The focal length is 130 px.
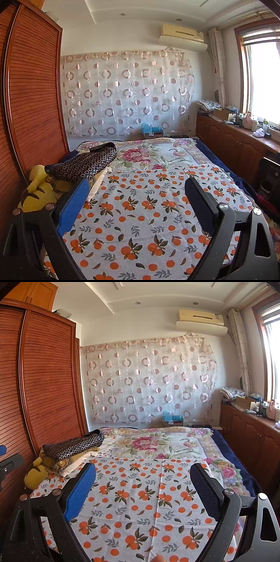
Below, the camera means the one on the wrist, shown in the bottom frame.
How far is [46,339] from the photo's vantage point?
80.3 centimetres

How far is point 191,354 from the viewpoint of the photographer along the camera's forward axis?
1.933 metres

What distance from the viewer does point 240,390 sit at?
1.711m

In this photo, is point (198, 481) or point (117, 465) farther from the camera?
point (117, 465)

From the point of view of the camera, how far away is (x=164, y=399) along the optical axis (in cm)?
221.8

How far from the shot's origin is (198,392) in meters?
2.093

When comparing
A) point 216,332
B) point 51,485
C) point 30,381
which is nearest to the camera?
point 51,485

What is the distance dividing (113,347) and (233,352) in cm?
211.1

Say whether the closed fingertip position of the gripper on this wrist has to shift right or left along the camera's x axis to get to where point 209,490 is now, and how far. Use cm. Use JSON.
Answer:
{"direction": "right", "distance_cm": 4.2}

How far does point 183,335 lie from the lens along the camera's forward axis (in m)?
1.860

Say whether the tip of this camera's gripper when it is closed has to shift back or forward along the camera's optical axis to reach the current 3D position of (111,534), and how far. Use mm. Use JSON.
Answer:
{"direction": "forward", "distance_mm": 86}

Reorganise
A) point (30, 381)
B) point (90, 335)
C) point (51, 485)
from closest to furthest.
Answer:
point (51, 485) < point (30, 381) < point (90, 335)

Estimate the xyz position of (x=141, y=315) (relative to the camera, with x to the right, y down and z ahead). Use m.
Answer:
(0.010, -1.867, 1.863)

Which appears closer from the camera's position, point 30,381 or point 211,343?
point 30,381

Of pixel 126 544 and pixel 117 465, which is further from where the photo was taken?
pixel 117 465

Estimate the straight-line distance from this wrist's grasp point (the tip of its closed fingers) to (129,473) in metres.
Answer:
0.333

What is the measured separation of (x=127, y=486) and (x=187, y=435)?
45.06 inches

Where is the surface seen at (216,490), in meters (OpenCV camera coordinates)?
(0.048, 0.042, 0.068)

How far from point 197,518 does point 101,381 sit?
93.54 inches

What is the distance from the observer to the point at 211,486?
0.240 ft

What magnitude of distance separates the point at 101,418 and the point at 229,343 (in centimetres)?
274.0

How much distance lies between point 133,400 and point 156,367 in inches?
26.68

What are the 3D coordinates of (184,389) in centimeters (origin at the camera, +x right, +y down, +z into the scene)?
(72.3, -54.3, 212.4)

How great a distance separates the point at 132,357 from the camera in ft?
6.835

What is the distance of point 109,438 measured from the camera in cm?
136.5

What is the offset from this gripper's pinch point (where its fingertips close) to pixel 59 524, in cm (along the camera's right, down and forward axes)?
(-4.4, 0.5, -8.3)

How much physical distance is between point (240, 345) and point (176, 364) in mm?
1169
